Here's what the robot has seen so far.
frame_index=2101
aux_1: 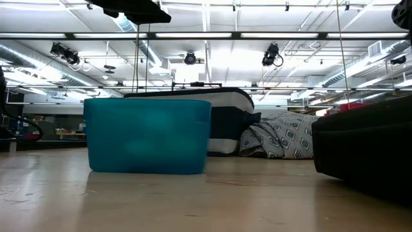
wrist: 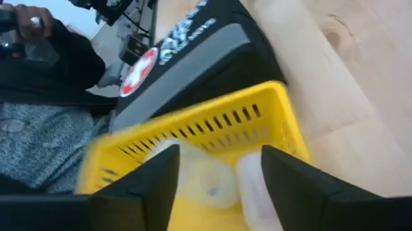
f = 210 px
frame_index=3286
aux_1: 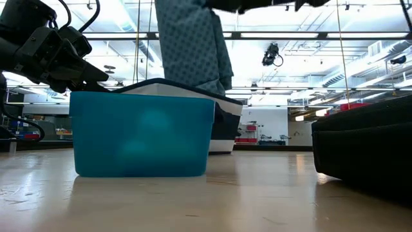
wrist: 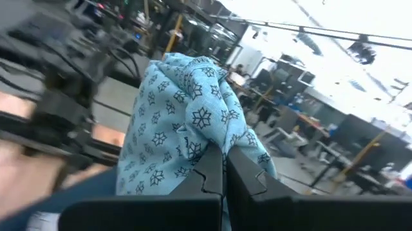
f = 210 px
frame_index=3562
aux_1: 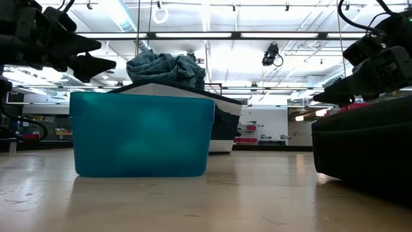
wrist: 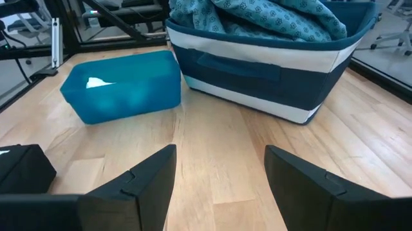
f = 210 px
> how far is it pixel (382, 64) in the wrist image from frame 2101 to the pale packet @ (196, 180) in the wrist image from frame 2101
148 millimetres
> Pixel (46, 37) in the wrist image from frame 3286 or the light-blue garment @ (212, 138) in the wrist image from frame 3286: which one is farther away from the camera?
pixel (46, 37) in the wrist image from frame 3286
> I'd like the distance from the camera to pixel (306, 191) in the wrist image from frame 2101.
69 millimetres
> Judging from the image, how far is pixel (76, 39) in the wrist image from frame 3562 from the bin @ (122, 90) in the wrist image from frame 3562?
490 millimetres
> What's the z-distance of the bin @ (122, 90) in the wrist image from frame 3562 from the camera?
322 millimetres
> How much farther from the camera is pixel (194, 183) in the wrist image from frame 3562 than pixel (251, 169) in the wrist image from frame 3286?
169 millimetres
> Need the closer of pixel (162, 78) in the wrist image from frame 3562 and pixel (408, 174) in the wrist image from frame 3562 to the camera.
pixel (408, 174) in the wrist image from frame 3562
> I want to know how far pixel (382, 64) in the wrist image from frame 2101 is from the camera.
136 millimetres
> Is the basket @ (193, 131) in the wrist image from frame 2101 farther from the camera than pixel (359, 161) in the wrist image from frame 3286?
no
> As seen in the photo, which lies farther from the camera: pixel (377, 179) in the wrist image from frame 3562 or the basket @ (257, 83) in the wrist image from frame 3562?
the basket @ (257, 83) in the wrist image from frame 3562
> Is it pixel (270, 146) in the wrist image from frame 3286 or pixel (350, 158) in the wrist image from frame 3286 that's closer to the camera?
pixel (350, 158) in the wrist image from frame 3286
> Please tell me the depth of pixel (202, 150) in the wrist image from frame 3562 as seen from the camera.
287 millimetres
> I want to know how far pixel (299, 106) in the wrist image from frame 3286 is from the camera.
4566 millimetres
